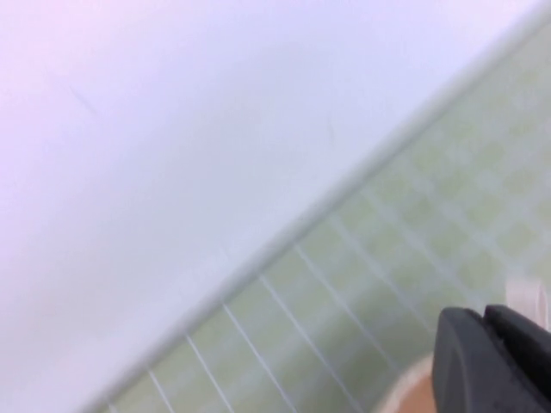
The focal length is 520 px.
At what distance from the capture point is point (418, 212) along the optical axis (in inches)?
23.64

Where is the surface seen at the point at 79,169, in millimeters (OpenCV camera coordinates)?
(-141, -32, 384)

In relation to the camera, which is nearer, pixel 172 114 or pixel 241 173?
pixel 172 114

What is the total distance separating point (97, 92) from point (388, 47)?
1.017 feet

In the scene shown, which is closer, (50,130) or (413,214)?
(50,130)

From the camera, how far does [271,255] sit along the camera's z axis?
60.4 cm

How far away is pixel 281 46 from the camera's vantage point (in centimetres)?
44.2

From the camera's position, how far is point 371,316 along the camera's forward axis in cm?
54.5

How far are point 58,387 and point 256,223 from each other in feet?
0.84

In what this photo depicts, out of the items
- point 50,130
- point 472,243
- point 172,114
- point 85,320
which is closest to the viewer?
point 50,130

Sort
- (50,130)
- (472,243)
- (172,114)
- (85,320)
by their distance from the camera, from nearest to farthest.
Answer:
1. (50,130)
2. (172,114)
3. (85,320)
4. (472,243)

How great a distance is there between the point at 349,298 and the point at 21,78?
0.38m

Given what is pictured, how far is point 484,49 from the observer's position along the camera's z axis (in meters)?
0.66

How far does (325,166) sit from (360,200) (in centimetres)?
7.1

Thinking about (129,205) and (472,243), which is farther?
(472,243)

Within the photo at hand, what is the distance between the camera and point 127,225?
44.8 cm

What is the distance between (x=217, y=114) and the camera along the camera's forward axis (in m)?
0.44

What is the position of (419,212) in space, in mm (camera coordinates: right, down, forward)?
(170, -2, 600)

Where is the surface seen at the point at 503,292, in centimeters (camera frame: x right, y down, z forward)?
(23.4, 8.1, 53.1)

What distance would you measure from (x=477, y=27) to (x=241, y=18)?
1.160 feet

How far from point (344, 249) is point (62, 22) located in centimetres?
38.3

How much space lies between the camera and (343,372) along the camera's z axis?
519 mm

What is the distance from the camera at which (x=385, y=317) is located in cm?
54.1
